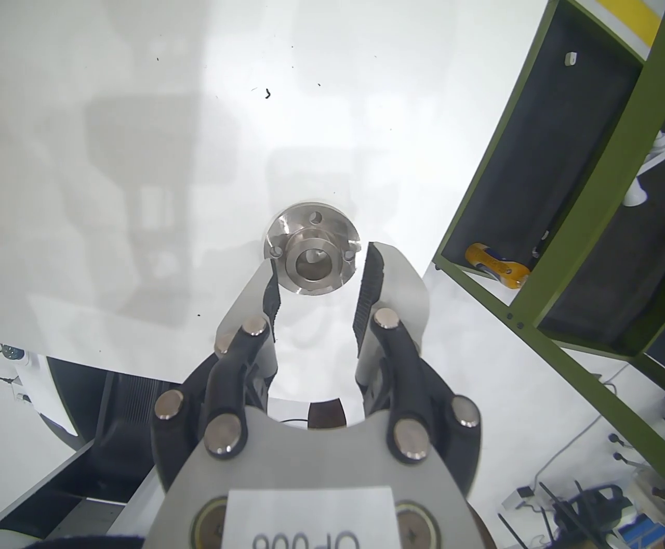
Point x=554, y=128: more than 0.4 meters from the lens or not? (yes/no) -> yes
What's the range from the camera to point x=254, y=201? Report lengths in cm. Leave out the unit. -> 14.0
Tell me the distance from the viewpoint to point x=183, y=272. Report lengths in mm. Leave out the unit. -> 156
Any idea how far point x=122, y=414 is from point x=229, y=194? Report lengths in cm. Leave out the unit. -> 76.9
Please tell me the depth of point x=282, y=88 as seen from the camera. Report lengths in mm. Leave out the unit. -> 118
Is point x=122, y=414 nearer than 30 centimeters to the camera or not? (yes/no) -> no
